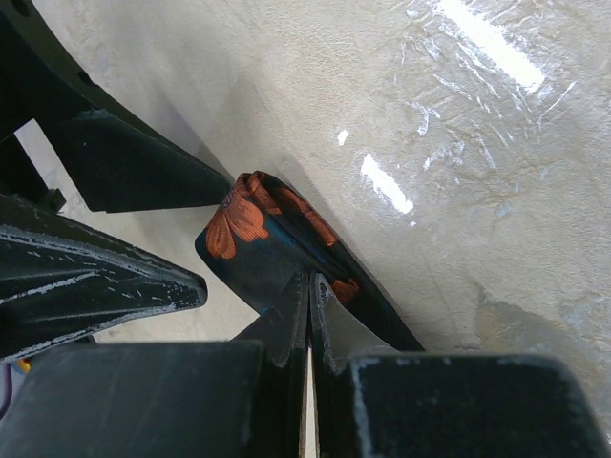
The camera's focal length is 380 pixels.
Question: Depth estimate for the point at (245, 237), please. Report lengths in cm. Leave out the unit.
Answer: 15.1

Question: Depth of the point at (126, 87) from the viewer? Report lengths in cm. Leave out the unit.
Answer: 23.2

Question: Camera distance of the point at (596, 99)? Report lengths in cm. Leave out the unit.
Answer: 10.7

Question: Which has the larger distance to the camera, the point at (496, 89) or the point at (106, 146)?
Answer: point at (106, 146)

